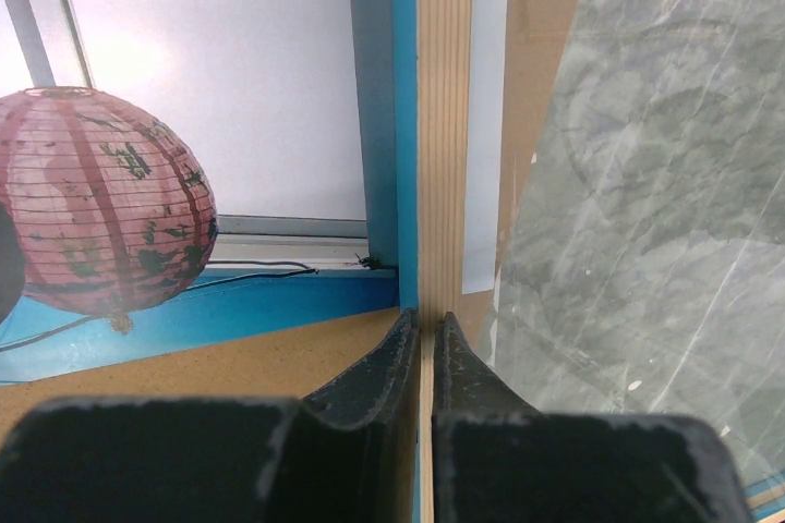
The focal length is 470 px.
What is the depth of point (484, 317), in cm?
18.7
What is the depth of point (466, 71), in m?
0.136
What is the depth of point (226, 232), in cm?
13.3
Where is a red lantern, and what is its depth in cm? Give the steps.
Pixel: (92, 207)
Opposite edges: (67, 86), (138, 309)
Span in the image = sqrt((138 - 67)**2 + (309 - 86)**2) = 234 px
Real span ~ 5.9 cm
Depth = focal length * real span / span in the image = 470 * 5.9 / 234 = 11.9 cm
